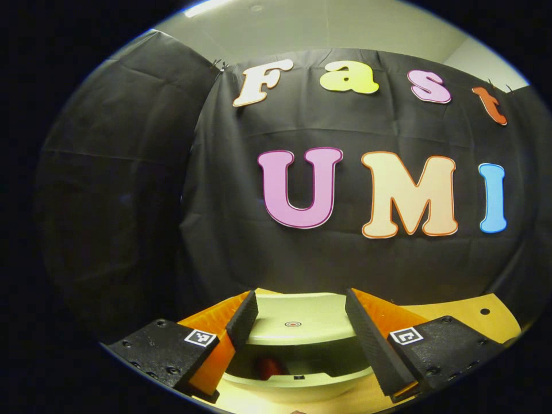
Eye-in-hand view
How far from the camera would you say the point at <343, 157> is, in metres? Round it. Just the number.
0.53
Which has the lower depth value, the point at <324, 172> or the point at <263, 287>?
point at <324, 172>
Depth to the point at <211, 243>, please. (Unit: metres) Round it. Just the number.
0.75
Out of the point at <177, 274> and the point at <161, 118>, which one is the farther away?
point at <177, 274>
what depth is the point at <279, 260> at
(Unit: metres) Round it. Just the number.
0.66
